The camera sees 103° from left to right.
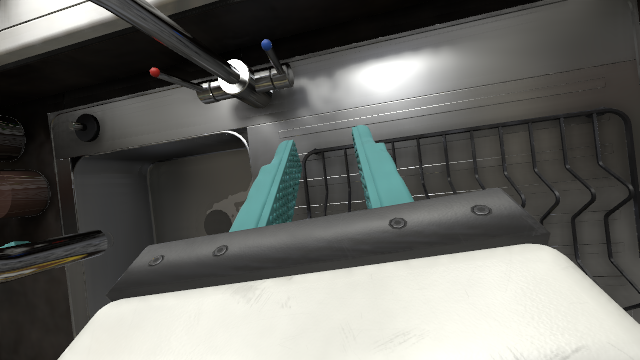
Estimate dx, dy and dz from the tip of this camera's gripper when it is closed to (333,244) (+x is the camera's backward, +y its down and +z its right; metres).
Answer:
(0.118, 0.039, -0.001)

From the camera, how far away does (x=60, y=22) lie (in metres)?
0.311

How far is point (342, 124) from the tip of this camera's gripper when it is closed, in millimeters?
206

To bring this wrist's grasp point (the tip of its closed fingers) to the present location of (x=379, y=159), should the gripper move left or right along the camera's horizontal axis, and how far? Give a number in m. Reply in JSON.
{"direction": "right", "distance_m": 0.024}

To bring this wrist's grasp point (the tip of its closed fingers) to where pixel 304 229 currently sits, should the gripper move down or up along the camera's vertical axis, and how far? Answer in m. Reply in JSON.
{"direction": "down", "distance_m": 0.036}

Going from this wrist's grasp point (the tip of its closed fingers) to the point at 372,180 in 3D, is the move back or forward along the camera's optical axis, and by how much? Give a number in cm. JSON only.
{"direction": "back", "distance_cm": 7.4}

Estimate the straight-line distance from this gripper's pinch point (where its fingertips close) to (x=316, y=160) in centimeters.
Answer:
20.6

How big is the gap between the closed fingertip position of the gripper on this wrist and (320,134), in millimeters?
209

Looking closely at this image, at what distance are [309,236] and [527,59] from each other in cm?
40.6

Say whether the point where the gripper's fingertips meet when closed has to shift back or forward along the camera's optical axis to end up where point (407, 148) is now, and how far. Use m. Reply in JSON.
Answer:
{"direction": "forward", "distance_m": 0.177}

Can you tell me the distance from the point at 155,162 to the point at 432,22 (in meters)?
0.660

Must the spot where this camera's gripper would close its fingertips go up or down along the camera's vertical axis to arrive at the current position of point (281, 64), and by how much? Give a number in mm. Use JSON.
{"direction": "up", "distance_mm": 129}

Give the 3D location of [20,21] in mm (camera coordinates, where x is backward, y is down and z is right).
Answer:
(-325, -199, -377)

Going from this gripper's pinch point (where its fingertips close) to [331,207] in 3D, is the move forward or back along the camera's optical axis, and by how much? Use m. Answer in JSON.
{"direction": "forward", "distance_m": 0.201}

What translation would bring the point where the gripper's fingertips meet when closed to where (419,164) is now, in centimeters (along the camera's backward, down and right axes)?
(-15.2, 0.2, 12.6)

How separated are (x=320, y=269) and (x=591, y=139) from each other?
42.3 centimetres

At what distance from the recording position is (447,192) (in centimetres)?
35.1

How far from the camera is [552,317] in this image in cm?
4.1

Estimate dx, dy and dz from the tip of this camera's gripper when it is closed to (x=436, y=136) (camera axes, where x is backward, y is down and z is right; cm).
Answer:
(-14.8, -3.4, 14.6)

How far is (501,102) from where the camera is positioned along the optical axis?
334 mm
